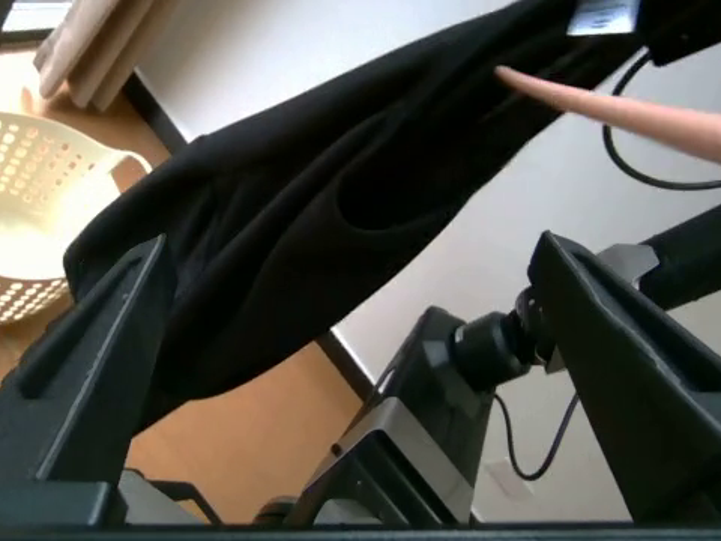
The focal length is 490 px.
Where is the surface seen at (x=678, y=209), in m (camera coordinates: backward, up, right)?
(-1.238, 0.148, 0.767)

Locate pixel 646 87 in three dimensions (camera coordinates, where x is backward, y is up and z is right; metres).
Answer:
(-1.136, 0.408, 0.636)

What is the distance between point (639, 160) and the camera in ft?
3.93

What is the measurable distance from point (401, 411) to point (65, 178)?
3.215ft

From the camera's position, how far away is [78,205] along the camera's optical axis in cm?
111.1

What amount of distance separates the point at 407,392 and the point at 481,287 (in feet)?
3.35

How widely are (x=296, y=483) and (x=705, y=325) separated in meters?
1.16

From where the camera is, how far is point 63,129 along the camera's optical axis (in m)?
0.99

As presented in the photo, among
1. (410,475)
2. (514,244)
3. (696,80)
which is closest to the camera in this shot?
(410,475)

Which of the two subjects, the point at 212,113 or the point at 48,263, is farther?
the point at 212,113

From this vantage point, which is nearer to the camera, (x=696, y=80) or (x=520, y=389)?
(x=696, y=80)

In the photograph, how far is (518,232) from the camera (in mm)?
1393

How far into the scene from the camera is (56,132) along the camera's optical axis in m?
0.99

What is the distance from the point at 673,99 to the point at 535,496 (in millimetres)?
1312

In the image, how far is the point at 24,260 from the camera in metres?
1.10

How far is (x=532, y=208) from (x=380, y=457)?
1.04 meters

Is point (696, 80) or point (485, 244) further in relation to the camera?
point (485, 244)

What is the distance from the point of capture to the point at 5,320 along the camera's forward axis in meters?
0.96

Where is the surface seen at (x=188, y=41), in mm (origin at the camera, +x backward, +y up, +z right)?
(-1463, 709, -532)

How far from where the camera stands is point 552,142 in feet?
4.14

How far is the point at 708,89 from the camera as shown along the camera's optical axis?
109.8cm

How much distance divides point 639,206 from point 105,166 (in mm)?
1281

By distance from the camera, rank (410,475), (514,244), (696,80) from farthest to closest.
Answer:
(514,244) → (696,80) → (410,475)
